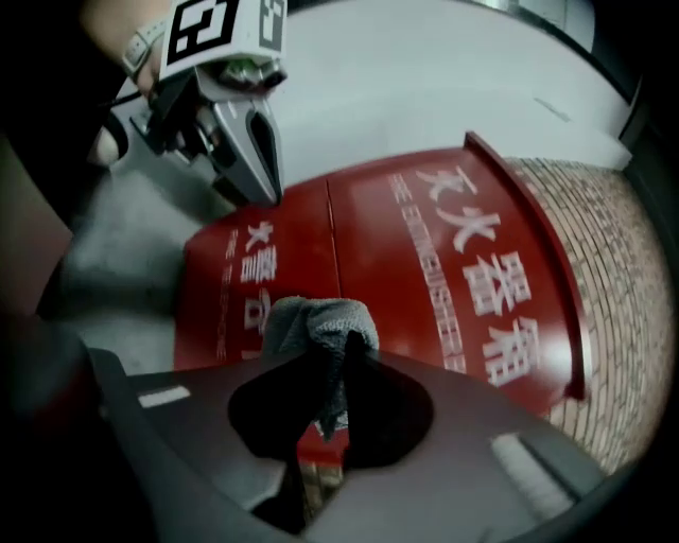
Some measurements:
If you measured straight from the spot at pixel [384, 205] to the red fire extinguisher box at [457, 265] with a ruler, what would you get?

approx. 9.6 cm

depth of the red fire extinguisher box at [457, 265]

approx. 12.2 cm

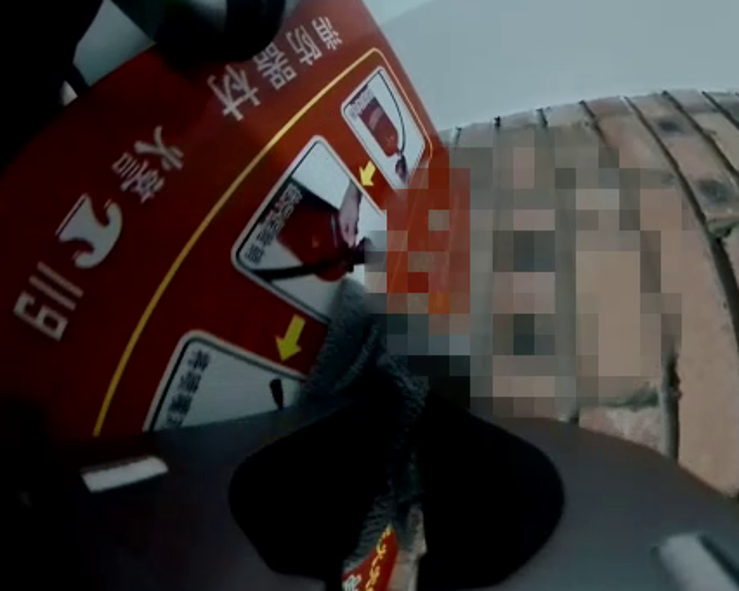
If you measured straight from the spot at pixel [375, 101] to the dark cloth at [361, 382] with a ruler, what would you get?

approx. 13.8 cm

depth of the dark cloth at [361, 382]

approx. 10.9 cm

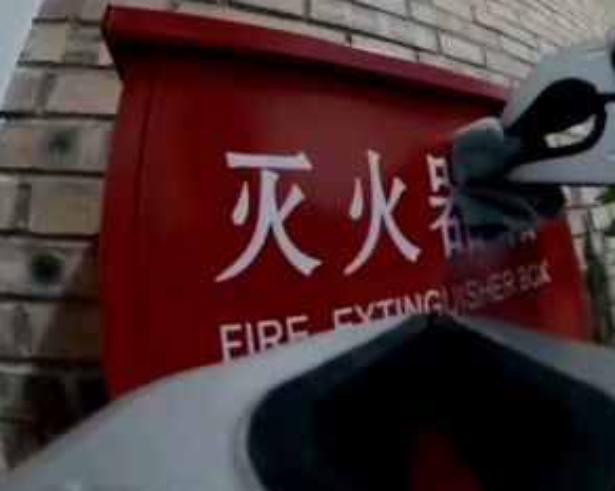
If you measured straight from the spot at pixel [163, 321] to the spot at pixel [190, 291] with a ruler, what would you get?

approx. 1.7 cm

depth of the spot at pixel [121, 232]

approx. 14.3 cm

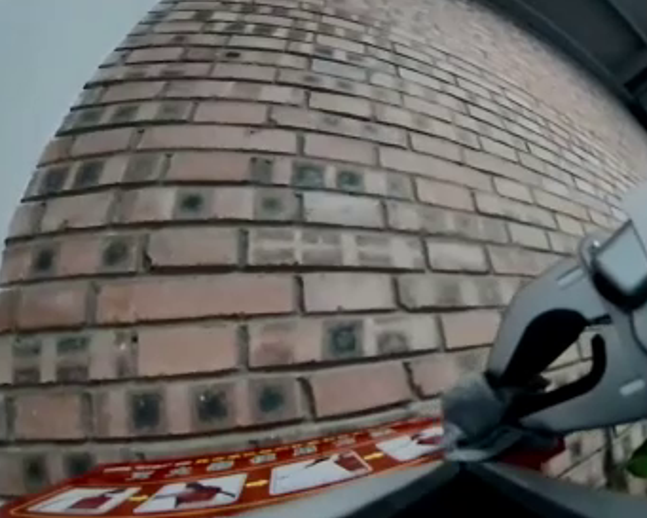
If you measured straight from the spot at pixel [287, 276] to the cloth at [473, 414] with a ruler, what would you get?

approx. 27.3 cm

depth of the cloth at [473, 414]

approx. 12.7 cm

